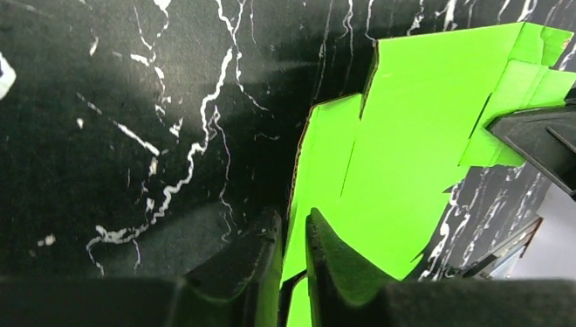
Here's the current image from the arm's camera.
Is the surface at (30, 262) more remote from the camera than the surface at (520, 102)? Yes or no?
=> no
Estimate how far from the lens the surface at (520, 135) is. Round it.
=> 24 centimetres
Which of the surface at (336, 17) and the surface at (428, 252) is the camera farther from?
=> the surface at (428, 252)
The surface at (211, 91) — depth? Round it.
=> 13 centimetres
